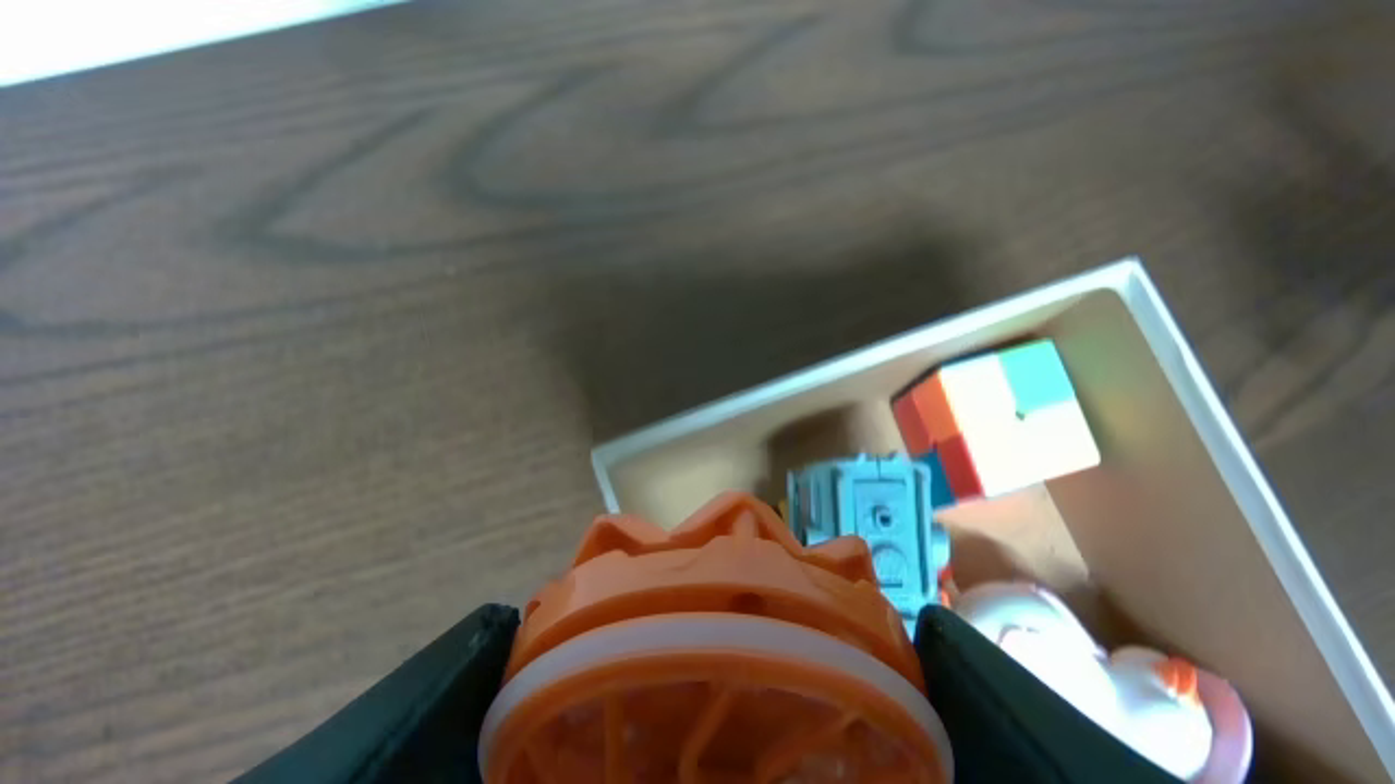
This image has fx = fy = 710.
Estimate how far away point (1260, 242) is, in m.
0.363
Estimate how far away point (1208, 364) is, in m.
0.339
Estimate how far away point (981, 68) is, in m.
0.373
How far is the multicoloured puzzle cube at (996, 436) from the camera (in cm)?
25.9
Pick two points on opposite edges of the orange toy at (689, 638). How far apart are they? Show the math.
Actual size ≈ 4.4 cm
Endpoints: (517, 638), (905, 638)
Size in pixels = 905 - 517 = 388 px
